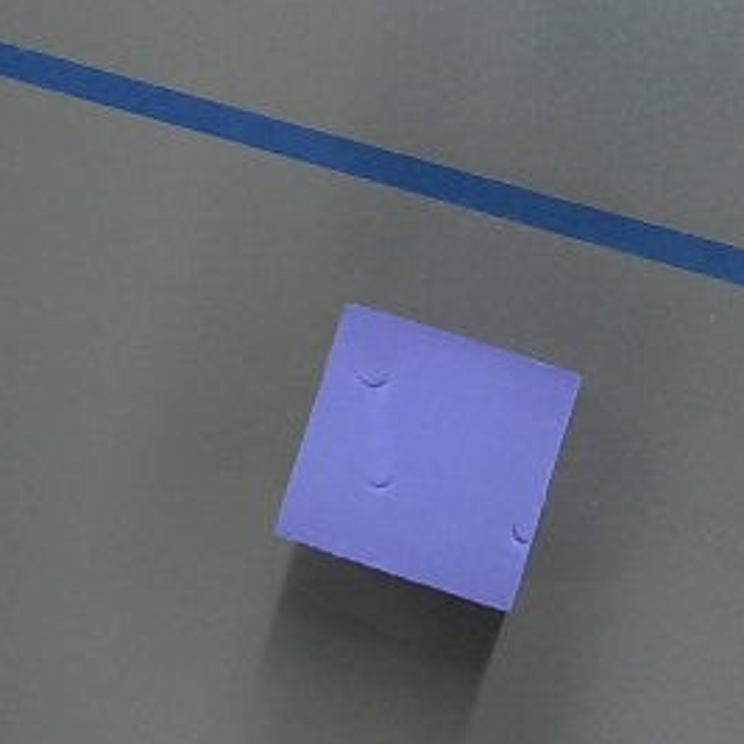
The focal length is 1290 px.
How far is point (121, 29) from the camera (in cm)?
39.4
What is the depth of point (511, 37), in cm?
38.0
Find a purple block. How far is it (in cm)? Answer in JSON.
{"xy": [436, 430], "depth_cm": 31.6}
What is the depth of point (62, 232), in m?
0.39
